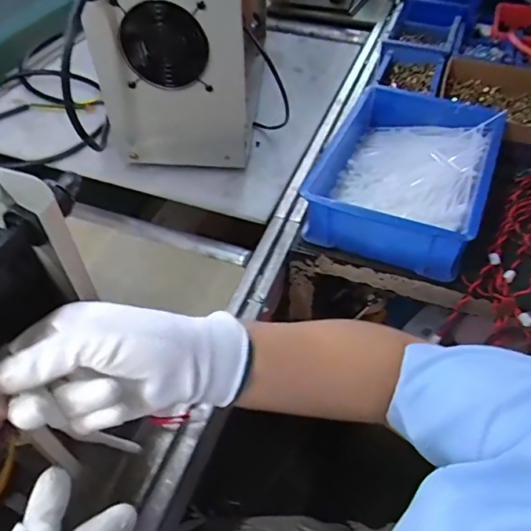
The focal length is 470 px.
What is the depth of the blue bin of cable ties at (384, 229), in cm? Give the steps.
Opposite edges: (310, 170), (481, 222)
Real span ≈ 24.1 cm
Apparent span = √((481 − 310)² + (222 − 170)²) = 179 px
Distance from the camera = focal length × real span / apparent span = 470 × 24.1 / 179 = 63.3 cm
